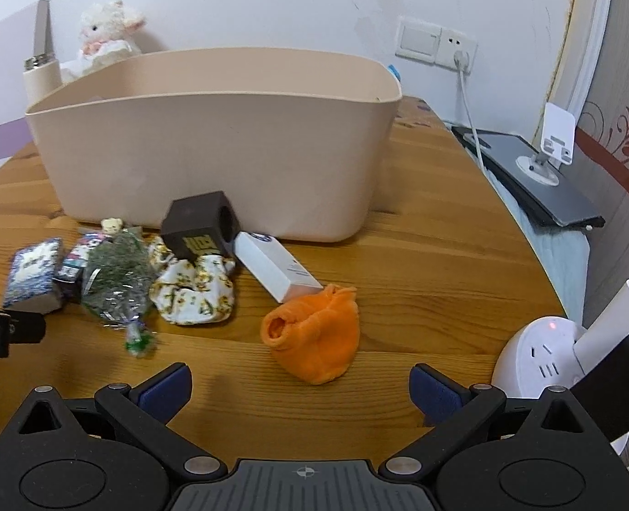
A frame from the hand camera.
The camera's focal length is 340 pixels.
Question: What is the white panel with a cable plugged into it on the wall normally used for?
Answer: Supplying electrical power.

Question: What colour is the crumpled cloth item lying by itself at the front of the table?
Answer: The crumpled cloth item is orange.

Question: 6 inches: is the beige bin at (216, 149) farther than that from the camera?
Answer: yes

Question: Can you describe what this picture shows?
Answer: A black gripper faces a wooden table holding a large open bin and a row of small items, including a dark box, a white box, a patterned scrunchie and shiny wrapped packets, with a plain wall behind.

